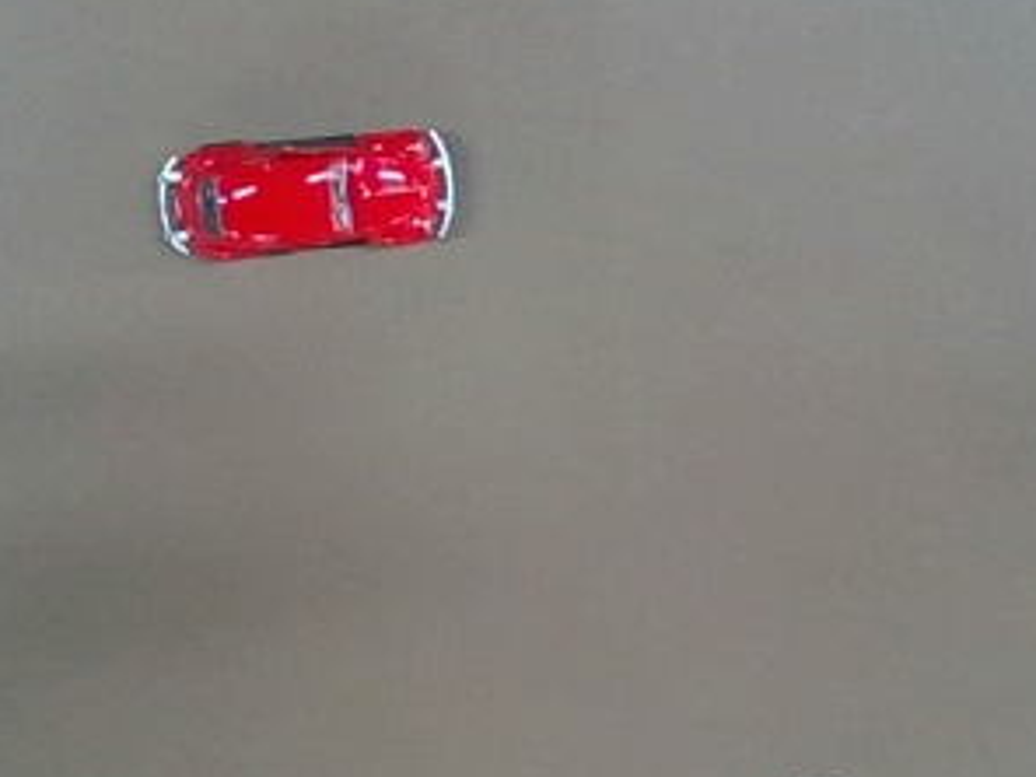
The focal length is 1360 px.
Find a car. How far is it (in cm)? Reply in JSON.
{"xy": [236, 201], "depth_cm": 52.2}
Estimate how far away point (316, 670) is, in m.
0.59
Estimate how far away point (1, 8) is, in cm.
54.0
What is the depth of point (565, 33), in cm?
54.3
